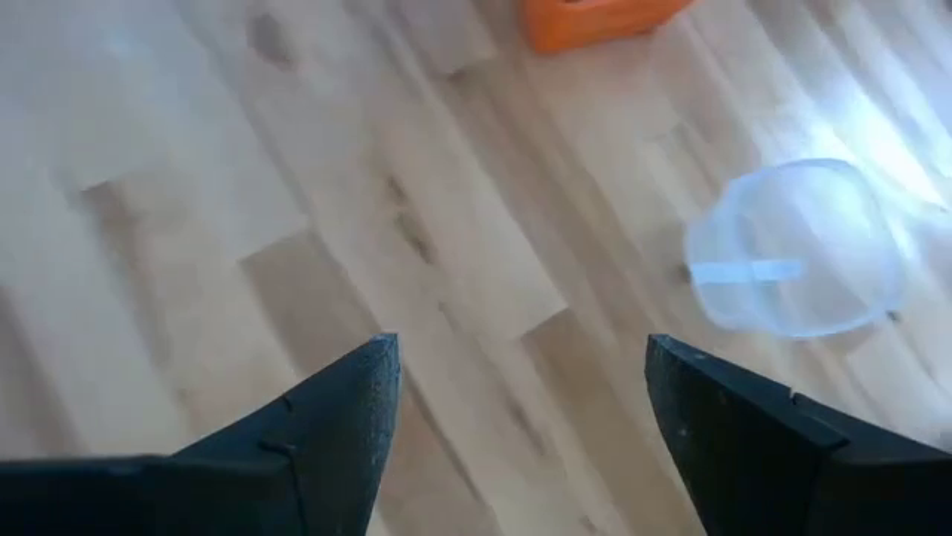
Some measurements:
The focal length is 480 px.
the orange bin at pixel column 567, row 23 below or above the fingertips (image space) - Above.
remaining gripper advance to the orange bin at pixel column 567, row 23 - 17.2 centimetres.
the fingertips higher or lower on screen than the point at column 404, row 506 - Higher.
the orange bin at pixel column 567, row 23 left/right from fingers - Right: 3.3 centimetres.
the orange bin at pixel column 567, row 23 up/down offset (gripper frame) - Up: 8.7 centimetres.
